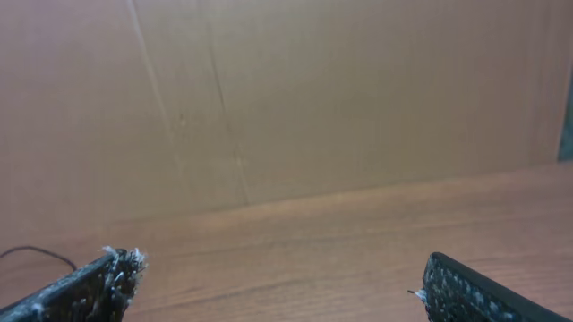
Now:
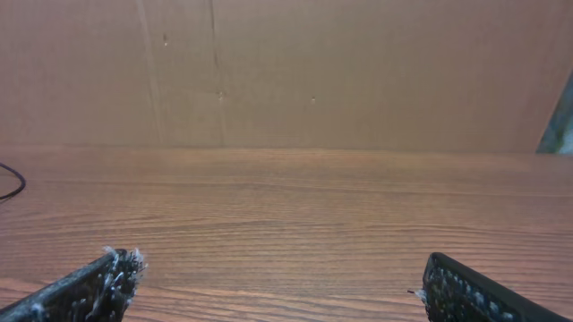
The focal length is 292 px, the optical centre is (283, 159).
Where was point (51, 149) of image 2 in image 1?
[93, 231]
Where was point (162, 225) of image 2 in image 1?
[203, 297]
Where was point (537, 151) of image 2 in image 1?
[558, 159]
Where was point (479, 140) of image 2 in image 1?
[494, 159]
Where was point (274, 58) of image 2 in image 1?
[281, 118]
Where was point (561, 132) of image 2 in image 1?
out of view
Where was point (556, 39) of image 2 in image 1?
[545, 55]
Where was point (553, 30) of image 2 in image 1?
[539, 48]
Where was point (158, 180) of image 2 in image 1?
[192, 249]
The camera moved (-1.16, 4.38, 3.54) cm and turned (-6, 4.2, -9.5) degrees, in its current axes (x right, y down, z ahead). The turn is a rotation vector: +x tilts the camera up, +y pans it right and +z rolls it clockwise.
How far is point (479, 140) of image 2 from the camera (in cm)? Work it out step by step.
In image 1: (494, 159)
Lens distortion: small
Corrected for the turn = (494, 159) rotated by (6, -4.2, 9.5) degrees = (463, 161)
Disparity in y = 161 - 140 = 21 px
Pixels from centre = 161 - 159 = 2 px
Depth = (focal length * move down - pixels from centre * move ahead) / disparity = (292 * 4.38 - 2 * 3.54) / 21 = (1278.96 - 7.08) / 21 = 1271.88 / 21 = 60.6 cm
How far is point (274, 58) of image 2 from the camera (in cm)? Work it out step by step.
In image 1: (281, 118)
Lens distortion: small
Corrected for the turn = (281, 118) rotated by (6, -4.2, 9.5) degrees = (269, 85)
Disparity in y = 85 - 58 = 27 px
Pixels from centre = 85 - 159 = -74 px
Depth = (focal length * move down - pixels from centre * move ahead) / disparity = (292 * 4.38 - (-74) * 3.54) / 27 = (1278.96 - (-261.96)) / 27 = 1540.92 / 27 = 57.1 cm
